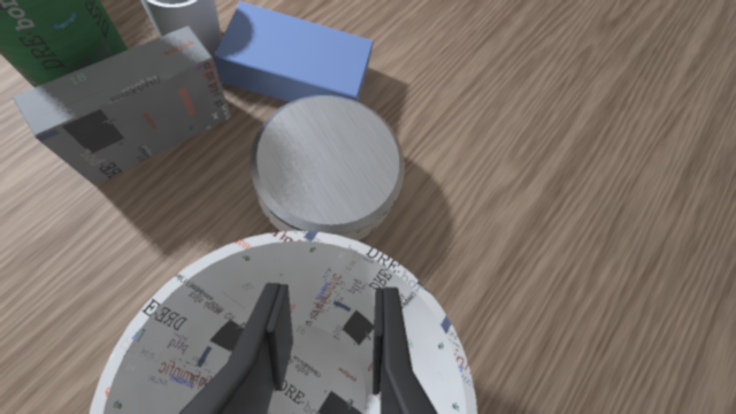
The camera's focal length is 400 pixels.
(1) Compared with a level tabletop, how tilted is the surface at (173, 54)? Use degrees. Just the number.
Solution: 0
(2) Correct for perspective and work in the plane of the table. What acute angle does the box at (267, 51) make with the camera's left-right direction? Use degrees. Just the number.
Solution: 13
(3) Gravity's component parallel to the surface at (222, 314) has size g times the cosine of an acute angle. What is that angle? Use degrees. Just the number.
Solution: 23
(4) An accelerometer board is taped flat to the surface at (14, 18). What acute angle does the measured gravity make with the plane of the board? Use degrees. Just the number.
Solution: 0
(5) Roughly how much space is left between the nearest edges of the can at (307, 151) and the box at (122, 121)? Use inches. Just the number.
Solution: 1.2
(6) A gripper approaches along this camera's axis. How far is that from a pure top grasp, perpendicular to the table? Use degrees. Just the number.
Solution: 22
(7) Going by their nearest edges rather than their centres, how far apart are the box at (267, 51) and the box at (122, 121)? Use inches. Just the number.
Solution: 0.3
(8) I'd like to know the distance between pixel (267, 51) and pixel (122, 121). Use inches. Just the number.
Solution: 3.6
